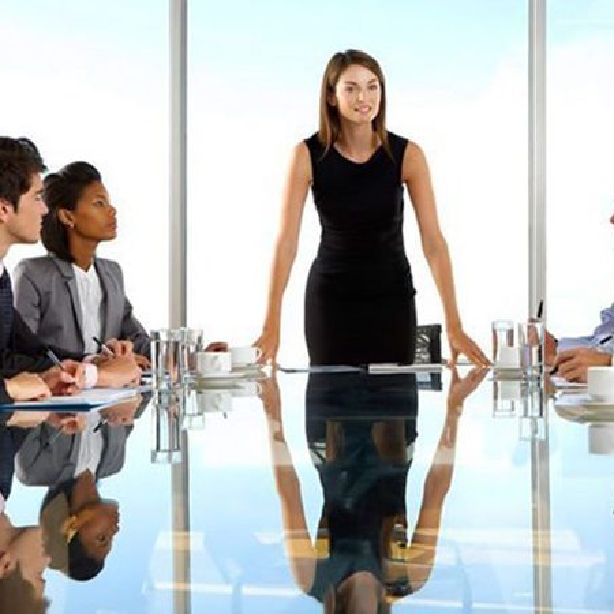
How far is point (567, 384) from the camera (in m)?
2.908
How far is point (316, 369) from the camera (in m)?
3.521
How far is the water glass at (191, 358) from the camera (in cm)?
288.9
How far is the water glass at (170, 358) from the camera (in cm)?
258.2
